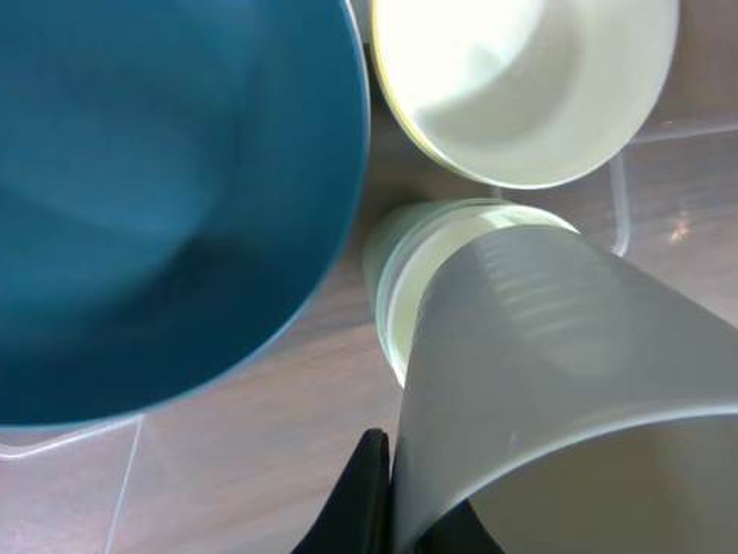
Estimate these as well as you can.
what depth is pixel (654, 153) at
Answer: roughly 27.3 cm
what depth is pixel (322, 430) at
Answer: roughly 28.1 cm
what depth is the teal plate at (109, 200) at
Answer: roughly 20.9 cm
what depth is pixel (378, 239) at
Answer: roughly 24.0 cm
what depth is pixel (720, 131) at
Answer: roughly 27.6 cm
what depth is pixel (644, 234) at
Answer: roughly 28.4 cm
